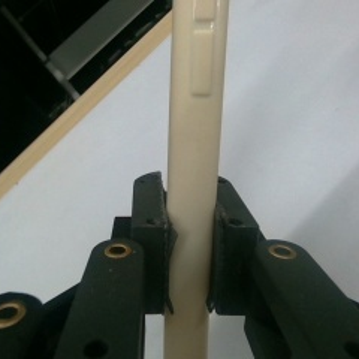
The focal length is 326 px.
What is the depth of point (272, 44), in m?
0.297
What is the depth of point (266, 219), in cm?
20.1
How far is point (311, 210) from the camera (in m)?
0.190
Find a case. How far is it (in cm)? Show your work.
Location: (196, 135)
Edge pixels: (168, 178), (216, 180)
Apparent size = √((216 − 168)² + (180 − 178)²) = 48 px
Real size ≈ 1.2 cm
Depth = focal length × real size / apparent size = 326 × 1.2 / 48 = 8.2 cm
